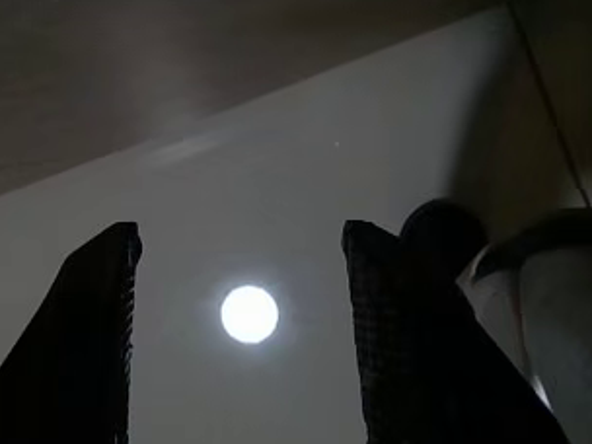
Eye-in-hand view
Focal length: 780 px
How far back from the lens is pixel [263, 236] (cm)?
roughly 65.9 centimetres
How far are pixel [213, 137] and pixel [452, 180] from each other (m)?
roughly 0.196 metres
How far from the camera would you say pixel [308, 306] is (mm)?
roughly 668 millimetres
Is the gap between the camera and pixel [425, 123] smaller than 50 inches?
yes
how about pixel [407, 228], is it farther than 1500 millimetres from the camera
no
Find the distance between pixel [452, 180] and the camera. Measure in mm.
roughly 638 millimetres
